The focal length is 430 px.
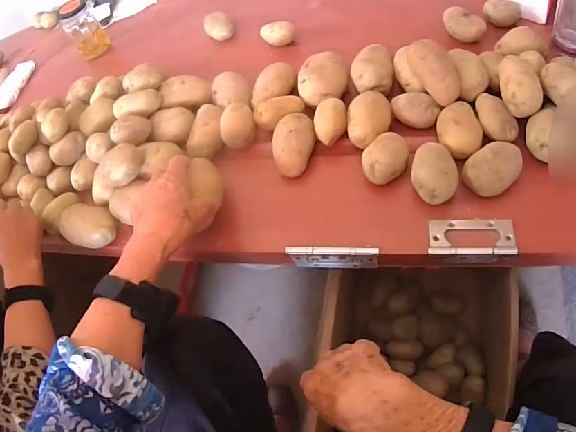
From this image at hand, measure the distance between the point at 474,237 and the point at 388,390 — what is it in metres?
0.215

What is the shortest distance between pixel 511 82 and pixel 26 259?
0.616 metres

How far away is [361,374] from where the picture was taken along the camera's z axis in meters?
0.317

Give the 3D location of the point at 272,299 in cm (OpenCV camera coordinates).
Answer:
(-3.1, 17.2, 86.6)

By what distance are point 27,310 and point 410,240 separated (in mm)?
440

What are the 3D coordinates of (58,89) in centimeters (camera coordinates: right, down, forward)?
(-50.3, -28.2, 81.5)

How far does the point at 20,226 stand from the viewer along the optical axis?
46.1cm

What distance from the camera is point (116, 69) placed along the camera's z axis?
2.611ft

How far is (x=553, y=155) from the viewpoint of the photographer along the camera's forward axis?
0.419m

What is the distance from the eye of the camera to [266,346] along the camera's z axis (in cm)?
82.4

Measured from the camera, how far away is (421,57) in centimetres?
47.7

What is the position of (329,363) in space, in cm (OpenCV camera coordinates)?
(3.7, 12.7, 35.3)

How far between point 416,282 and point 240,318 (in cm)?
36.1

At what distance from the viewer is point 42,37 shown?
3.132 ft

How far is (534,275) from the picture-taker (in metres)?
0.762

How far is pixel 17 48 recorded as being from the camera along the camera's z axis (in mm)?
996

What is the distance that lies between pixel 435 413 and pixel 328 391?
9.6cm
